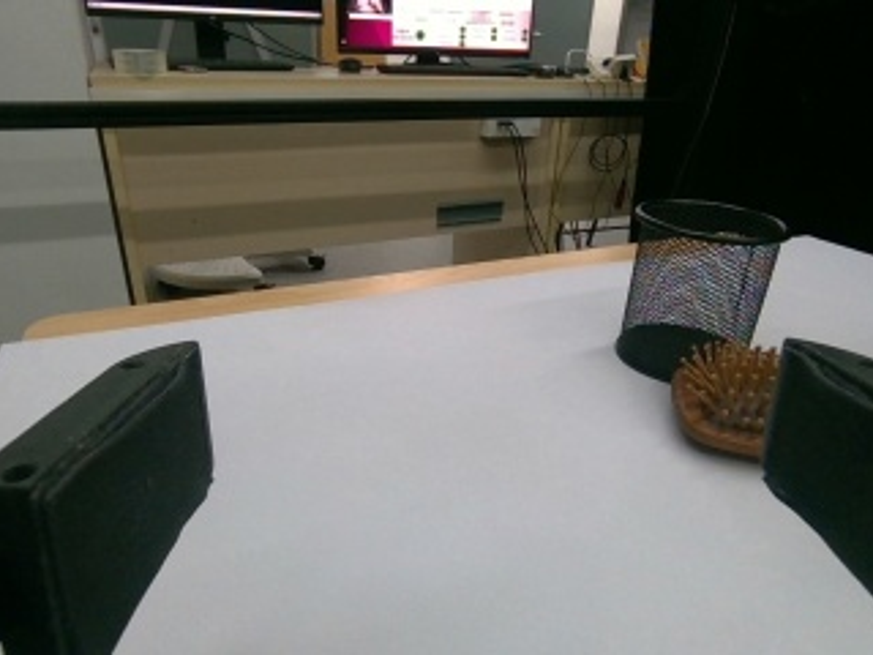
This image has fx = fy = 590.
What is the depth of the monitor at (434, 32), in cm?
184.0
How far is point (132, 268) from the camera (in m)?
1.395
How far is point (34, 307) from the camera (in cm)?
130.8
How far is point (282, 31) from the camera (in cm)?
186.5
